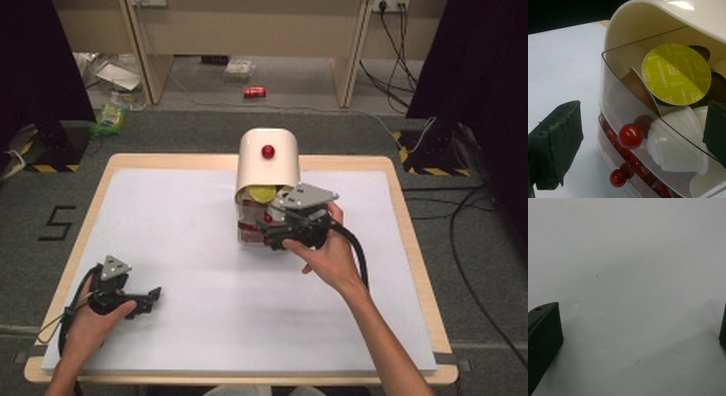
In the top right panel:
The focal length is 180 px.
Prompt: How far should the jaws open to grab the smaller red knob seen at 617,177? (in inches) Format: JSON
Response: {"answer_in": 0.7}

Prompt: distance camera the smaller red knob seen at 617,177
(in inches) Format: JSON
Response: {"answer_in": 7.0}

